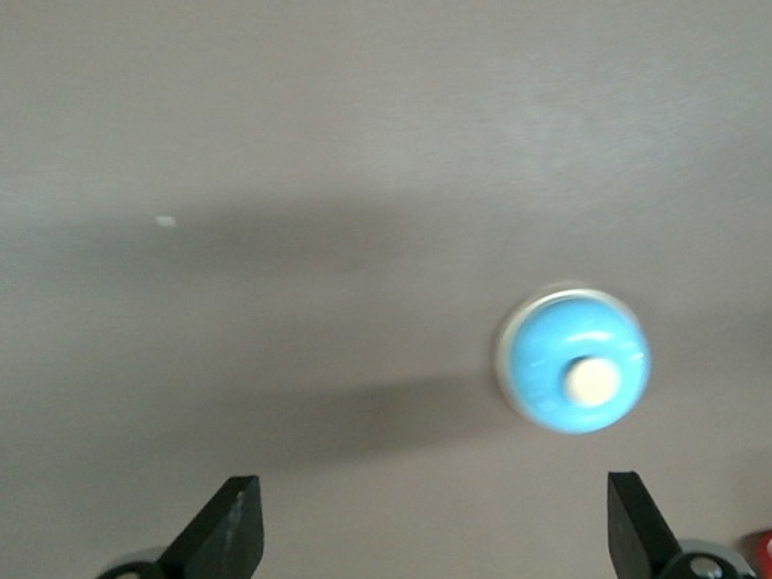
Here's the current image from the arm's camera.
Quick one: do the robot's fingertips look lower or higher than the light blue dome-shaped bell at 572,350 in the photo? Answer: In the photo, the robot's fingertips appear lower than the light blue dome-shaped bell at 572,350.
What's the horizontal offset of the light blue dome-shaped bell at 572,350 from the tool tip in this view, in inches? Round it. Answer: For the light blue dome-shaped bell at 572,350: 2 inches right.
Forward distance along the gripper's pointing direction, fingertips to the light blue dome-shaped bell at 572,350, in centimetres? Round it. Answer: 7 centimetres in the pointing direction.
